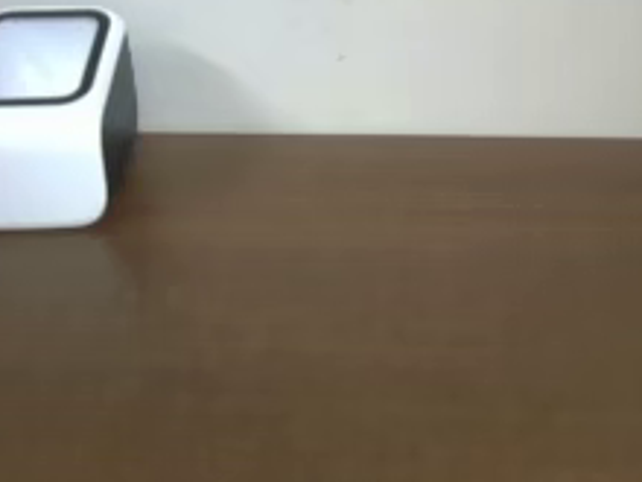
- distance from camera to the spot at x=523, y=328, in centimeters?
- 43cm
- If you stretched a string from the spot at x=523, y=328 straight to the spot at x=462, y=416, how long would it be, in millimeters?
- 69mm
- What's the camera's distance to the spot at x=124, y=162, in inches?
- 23in
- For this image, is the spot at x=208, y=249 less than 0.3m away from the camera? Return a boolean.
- false
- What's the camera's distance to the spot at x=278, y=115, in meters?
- 0.64m
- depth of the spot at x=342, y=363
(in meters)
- 0.41m
